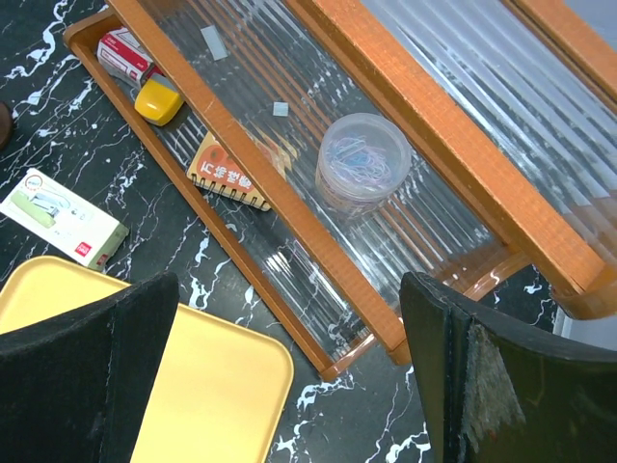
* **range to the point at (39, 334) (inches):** 3
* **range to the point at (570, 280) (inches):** 6
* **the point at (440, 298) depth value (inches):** 4
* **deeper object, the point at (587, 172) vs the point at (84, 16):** point at (84, 16)
